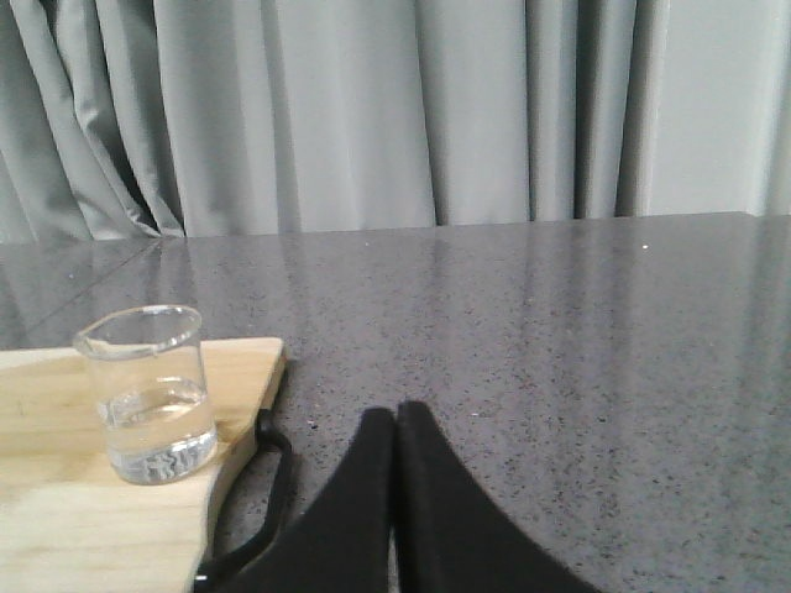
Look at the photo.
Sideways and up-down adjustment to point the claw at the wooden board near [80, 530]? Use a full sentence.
In its own frame, the gripper should go toward the wooden board by 118 mm to the left and 95 mm down.
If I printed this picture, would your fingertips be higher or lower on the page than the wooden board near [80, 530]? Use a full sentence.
In the picture, the fingertips appear higher than the wooden board near [80, 530].
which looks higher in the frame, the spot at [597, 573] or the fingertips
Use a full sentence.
In the frame, the fingertips appear higher than the spot at [597, 573].
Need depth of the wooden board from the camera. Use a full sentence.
From the lens, the wooden board is about 227 mm away.
